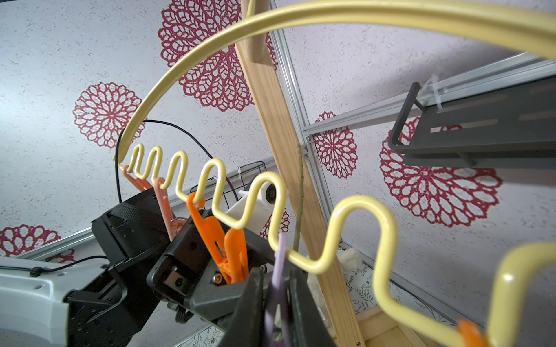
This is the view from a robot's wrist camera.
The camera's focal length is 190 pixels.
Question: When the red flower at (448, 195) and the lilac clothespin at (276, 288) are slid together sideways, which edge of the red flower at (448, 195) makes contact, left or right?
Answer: left

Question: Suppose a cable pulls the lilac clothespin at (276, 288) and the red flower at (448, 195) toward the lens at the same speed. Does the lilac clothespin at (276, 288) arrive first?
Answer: yes

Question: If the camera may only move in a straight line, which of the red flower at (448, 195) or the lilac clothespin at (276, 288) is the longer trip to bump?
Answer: the red flower

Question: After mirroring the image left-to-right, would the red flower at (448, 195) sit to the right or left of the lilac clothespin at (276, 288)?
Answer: left

